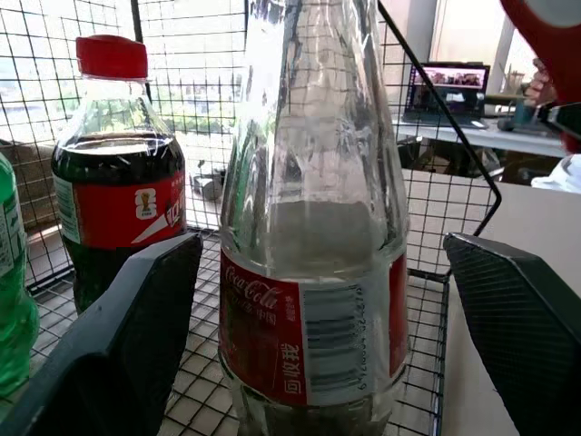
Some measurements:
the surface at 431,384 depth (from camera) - 18 cm
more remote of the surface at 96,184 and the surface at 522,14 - the surface at 96,184
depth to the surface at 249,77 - 9 cm
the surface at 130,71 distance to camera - 16 cm
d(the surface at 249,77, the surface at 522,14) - 10 cm
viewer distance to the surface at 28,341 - 17 cm
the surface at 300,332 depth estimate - 8 cm
